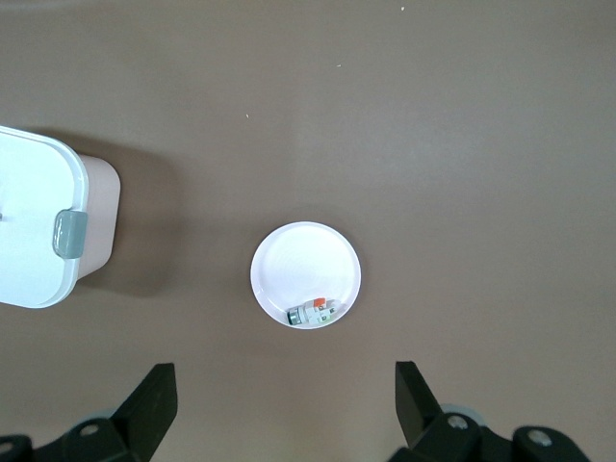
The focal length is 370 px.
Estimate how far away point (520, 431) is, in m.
0.099
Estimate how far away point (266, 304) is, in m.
0.635
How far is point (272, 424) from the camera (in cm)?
68.5
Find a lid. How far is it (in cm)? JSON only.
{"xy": [43, 177], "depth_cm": 48.4}
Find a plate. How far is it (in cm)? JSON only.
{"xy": [304, 262], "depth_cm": 62.9}
